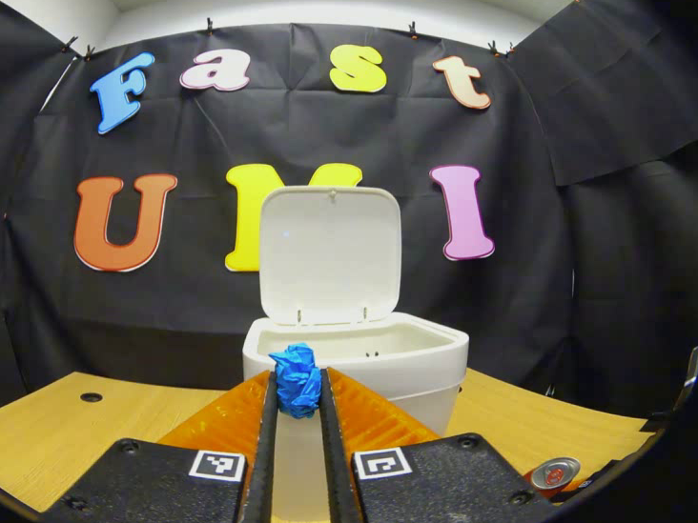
[INFO] more distant of the point at 330,302 / the blue crumpled paper located at 295,374: The point at 330,302.
[INFO] the point at 71,257 camera depth: 53.9 cm.
[INFO] farthest of the point at 303,319 and the point at 436,318: The point at 436,318.
[INFO] the point at 124,106 distance from lens: 61.2 cm.
[INFO] the point at 489,85 camera range: 79.3 cm.
[INFO] point-to-point distance the point at 71,257–the blue crumpled paper located at 295,374: 79.0 cm.
[INFO] depth to the point at 527,251: 80.0 cm.
